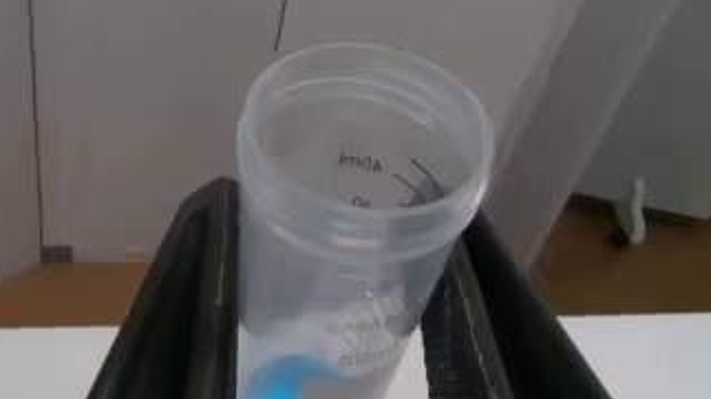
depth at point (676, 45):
165 centimeters
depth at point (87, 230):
135 centimeters
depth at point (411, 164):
11 centimeters
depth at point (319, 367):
11 centimeters
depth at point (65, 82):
115 centimeters
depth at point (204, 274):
10 centimeters
